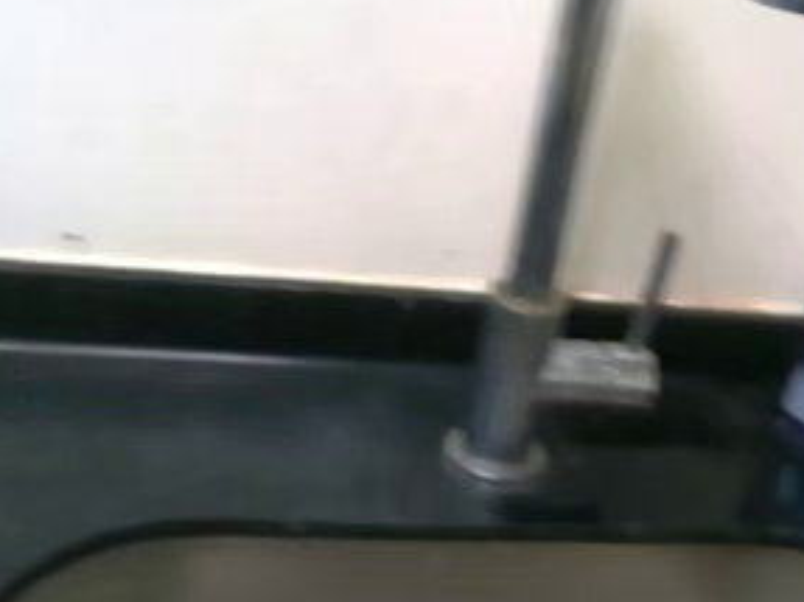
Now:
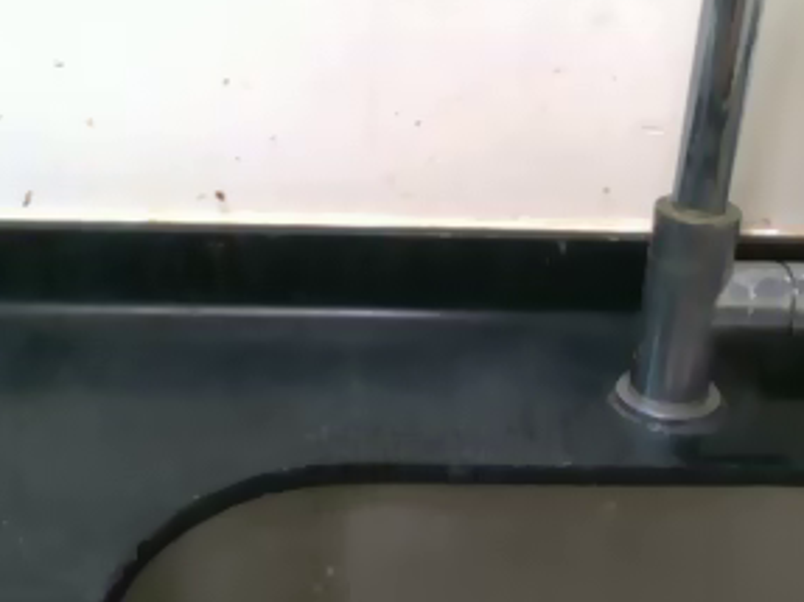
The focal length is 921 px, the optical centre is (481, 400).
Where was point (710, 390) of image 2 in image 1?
[531, 451]
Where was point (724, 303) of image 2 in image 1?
[545, 378]
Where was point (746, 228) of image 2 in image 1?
[576, 293]
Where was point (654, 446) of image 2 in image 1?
[480, 505]
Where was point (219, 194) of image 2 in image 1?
[72, 237]
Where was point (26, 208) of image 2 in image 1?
out of view
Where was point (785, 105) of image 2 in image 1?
[615, 187]
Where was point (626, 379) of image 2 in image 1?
[457, 437]
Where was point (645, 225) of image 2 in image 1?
[482, 289]
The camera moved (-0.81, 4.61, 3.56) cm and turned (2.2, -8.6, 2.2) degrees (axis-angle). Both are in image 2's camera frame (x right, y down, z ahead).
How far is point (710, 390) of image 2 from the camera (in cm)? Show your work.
In image 1: (531, 451)
Lens distortion: small
With the camera's turn undone = (531, 451) rotated by (-2.2, 8.6, -2.2) degrees = (675, 483)
Disparity in y = 483 - 390 = 93 px
Pixels from centre = 483 - 400 = 83 px
Depth = (focal length × move down - pixels from centre × move ahead) / disparity = (921 × 4.61 - 83 × 3.56) / 93 = (4245.81 - 295.48) / 93 = 3950.33 / 93 = 42.5 cm
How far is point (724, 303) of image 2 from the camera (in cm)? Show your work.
In image 1: (545, 378)
Lens distortion: small
With the camera's turn undone = (545, 378) rotated by (-2.2, 8.6, -2.2) degrees = (686, 408)
Disparity in y = 408 - 303 = 105 px
Pixels from centre = 408 - 400 = 8 px
Depth = (focal length × move down - pixels from centre × move ahead) / disparity = (921 × 4.61 - 8 × 3.56) / 105 = (4245.81 - 28.48) / 105 = 4217.33 / 105 = 40.2 cm
